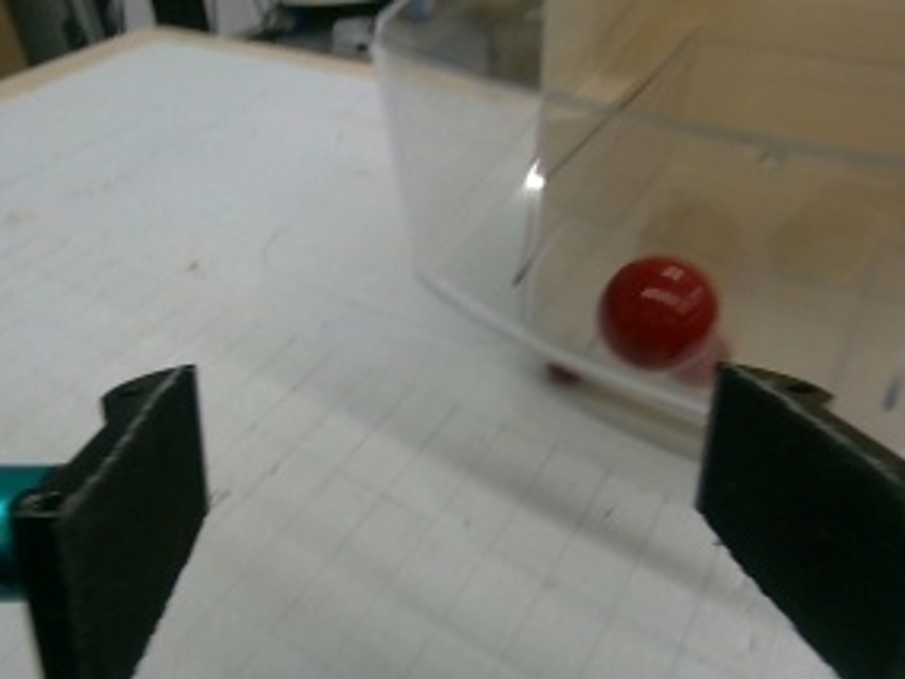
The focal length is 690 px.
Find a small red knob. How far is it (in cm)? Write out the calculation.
Location: (658, 312)
Endpoints: (657, 258), (657, 369)
Size in pixels = 369 - 258 = 111 px
True size: about 3.0 cm
Distance = focal length * true size / size in pixels = 690 * 3.0 / 111 = 18.6 cm
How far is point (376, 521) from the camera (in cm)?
21.9
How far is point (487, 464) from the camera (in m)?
0.233
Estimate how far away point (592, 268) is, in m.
0.208
